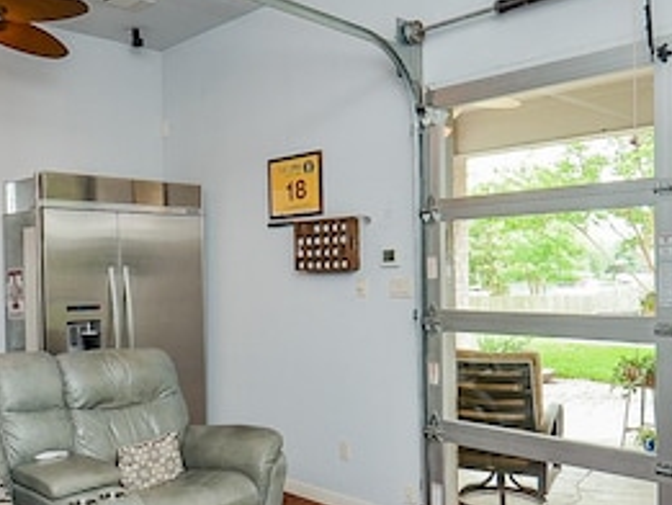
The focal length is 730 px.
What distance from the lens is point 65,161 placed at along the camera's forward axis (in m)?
5.35

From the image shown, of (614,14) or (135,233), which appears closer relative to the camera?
(614,14)

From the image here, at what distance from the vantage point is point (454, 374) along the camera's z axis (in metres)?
3.89

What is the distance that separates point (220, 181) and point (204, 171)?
0.22 m

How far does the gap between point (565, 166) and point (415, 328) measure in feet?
3.77

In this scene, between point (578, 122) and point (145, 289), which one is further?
point (145, 289)

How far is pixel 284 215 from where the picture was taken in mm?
4780

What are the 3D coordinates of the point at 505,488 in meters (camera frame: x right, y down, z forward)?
(0.90, 1.26, 3.84)

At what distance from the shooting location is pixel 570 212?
3437mm

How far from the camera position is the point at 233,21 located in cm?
526

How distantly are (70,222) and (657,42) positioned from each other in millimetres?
3468

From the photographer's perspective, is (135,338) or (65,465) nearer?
(65,465)

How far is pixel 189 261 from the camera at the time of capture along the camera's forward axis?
5249 mm

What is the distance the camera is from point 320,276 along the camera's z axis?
15.0 feet

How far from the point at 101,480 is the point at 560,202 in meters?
2.39

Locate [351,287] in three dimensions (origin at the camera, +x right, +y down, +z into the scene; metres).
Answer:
(0.09, 0.22, 4.37)

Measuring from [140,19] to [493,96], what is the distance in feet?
8.92

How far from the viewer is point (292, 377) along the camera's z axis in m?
4.76

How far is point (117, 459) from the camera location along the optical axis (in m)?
3.33

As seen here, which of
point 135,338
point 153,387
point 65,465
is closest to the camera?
point 65,465

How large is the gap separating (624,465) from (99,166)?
4.16m

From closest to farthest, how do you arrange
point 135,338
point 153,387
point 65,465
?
1. point 65,465
2. point 153,387
3. point 135,338

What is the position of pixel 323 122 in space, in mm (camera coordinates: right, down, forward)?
(-83, -779, 4560)
